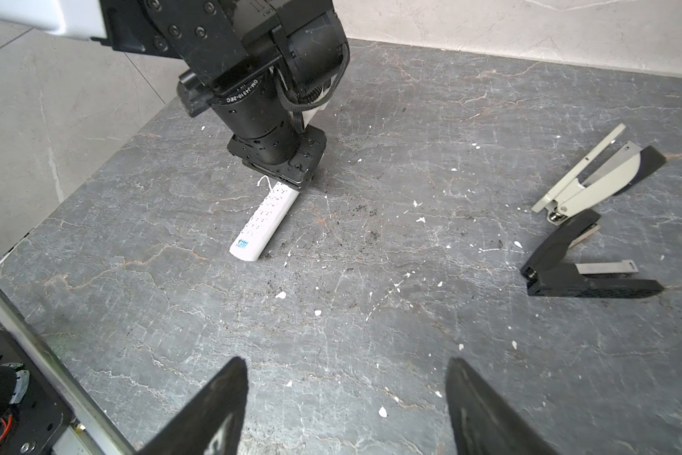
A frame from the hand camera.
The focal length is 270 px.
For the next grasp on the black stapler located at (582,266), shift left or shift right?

Right

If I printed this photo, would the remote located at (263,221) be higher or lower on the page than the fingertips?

Higher

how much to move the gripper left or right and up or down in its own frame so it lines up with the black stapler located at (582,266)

23.7 cm right, 7.5 cm down

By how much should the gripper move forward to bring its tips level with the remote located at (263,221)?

About 26.4 cm

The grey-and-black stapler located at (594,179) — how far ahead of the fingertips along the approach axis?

About 22.8 cm

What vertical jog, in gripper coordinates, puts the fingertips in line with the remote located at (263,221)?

8.3 cm down

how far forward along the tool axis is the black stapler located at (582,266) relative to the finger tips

About 15.3 cm

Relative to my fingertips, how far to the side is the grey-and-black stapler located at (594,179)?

28.9 cm right

